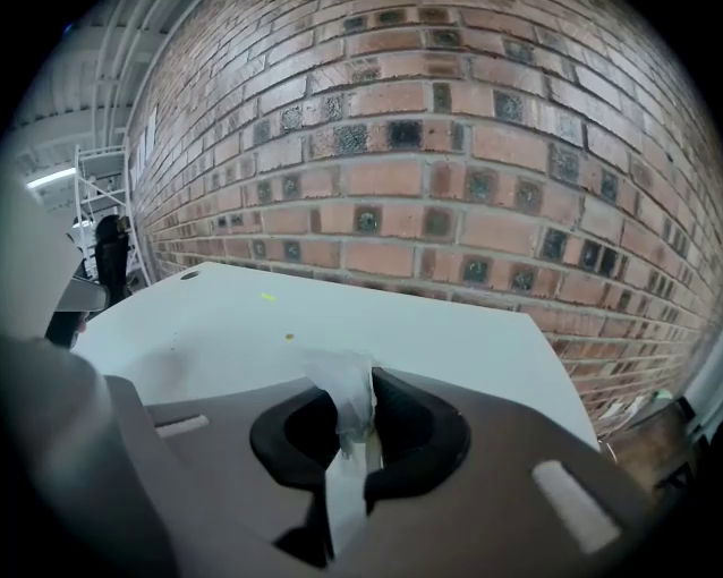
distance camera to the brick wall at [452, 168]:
17.7 centimeters
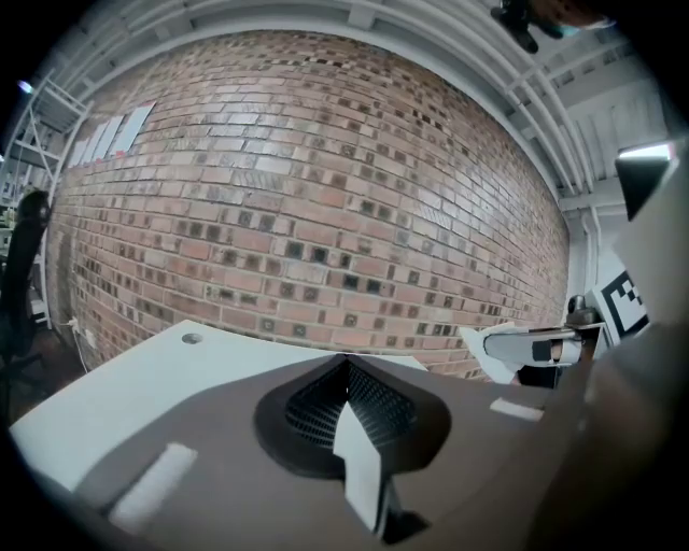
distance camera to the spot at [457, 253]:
58.0 centimeters
